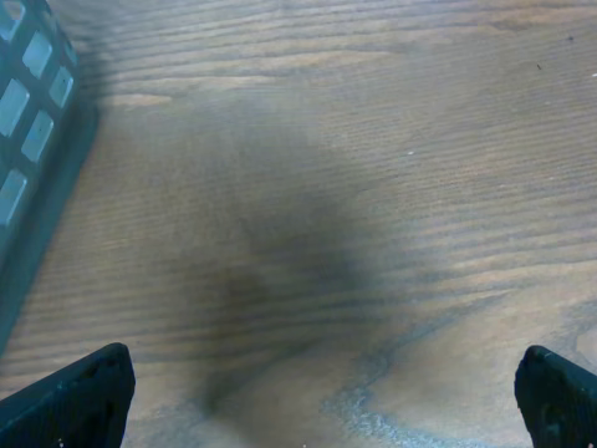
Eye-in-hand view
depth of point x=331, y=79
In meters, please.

0.282 meters

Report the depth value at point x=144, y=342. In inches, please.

8.6 inches

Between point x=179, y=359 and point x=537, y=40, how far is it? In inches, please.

12.5 inches

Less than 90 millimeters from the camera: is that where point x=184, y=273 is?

No

